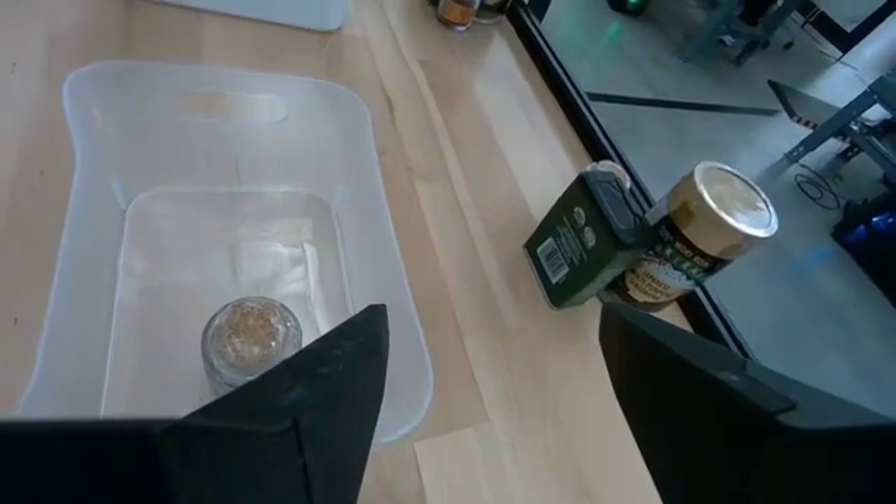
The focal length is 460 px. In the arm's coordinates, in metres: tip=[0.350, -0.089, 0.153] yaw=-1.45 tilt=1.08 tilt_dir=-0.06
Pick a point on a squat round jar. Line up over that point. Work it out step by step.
Squat round jar: at (251, 336)
Going straight down, the gripper lands at: (414, 426)
Gap right in the picture ≈ -0.064 m
Gap up in the picture ≈ 0.034 m
Picture right, in the arm's axes = (cos(yaw), sin(yaw)) = (cos(-1.45), sin(-1.45)) = (0.121, -0.993)
Picture up, in the arm's axes = (-sin(yaw), cos(yaw)) = (0.993, 0.121)
Move = gap right · picture right + gap up · picture up = -0.064 · (0.121, -0.993) + 0.034 · (0.993, 0.121) = (0.026, 0.068) m
New position = tip + move = (0.350, -0.089) + (0.026, 0.068) = (0.376, -0.021) m
Distance to move = √(0.026² + 0.068²) = 0.073 m
Lined up before moving (within 0.02 m)? 0.073 ≥ 0.02, so no
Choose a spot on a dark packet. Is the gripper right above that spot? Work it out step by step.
Dark packet: at (574, 251)
Going straight down, the gripper lands at: (414, 426)
Gap right in the picture ≈ 0.109 m
Gap up in the picture ≈ 0.133 m
Picture right, in the arm's axes = (cos(yaw), sin(yaw)) = (cos(-1.45), sin(-1.45)) = (0.121, -0.993)
Picture up, in the arm's axes = (-sin(yaw), cos(yaw)) = (0.993, 0.121)
Move = gap right · picture right + gap up · picture up = 0.109 · (0.121, -0.993) + 0.133 · (0.993, 0.121) = (0.145, -0.092) m
New position = tip + move = (0.350, -0.089) + (0.145, -0.092) = (0.495, -0.181) m
Distance to move = √(0.145² + (-0.092)²) = 0.172 m
Lined up (within 0.02 m)? 0.172 ≥ 0.02, so no
